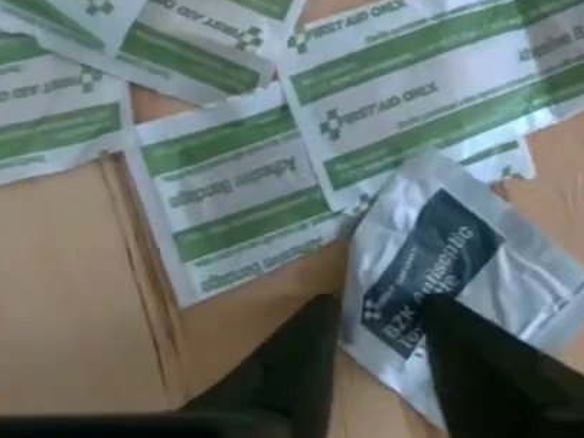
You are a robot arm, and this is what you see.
(1) If the camera had to face the wipe packet @ 443,239 squarely, which way would it rotate, left or right?
(A) left
(B) right
Solution: B
(2) If the wipe packet @ 443,239 were shoved straight away from the adhesive bandage packet @ 241,216, which way would it slide in the camera's view, right or left?
(A) right
(B) left
Solution: A
